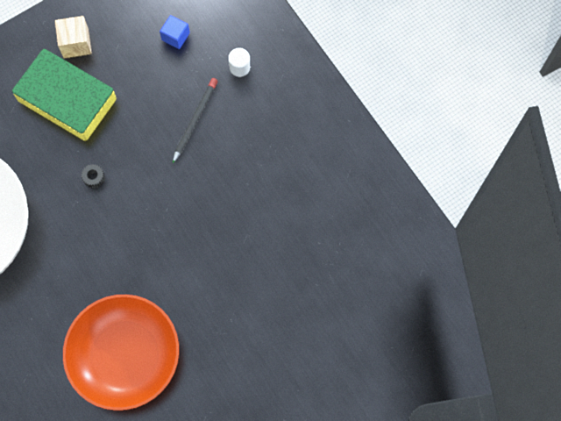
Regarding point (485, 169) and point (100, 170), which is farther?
point (485, 169)

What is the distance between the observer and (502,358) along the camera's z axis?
103.2 cm

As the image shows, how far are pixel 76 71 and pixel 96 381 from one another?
403mm

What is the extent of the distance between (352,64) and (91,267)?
1119mm

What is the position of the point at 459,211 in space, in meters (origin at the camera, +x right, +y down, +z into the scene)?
(0.381, 0.003, 2.143)

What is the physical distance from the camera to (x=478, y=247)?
106.2cm

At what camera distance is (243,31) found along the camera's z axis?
1.374 metres

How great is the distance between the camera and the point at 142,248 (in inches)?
50.54

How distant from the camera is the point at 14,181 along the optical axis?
126.7 cm

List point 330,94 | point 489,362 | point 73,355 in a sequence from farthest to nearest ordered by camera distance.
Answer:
point 330,94, point 73,355, point 489,362

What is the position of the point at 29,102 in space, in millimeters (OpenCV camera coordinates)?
(-326, -141, 1309)

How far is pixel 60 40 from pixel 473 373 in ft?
2.238

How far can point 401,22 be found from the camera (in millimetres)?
2274

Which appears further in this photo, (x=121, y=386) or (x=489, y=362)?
(x=121, y=386)

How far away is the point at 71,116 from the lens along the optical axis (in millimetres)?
1303

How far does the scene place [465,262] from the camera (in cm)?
113.4

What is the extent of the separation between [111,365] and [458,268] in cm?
44.9
